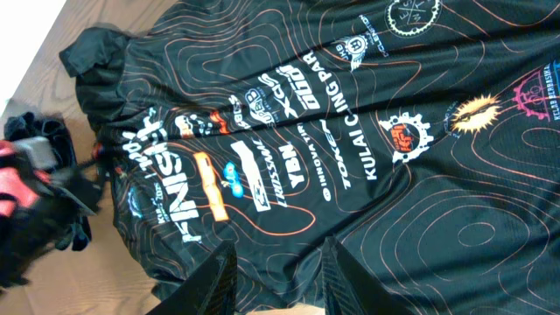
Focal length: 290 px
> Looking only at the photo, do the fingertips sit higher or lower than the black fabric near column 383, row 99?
lower
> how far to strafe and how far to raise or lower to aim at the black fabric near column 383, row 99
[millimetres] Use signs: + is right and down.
[+99, -9]
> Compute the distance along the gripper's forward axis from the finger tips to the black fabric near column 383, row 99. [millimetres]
195
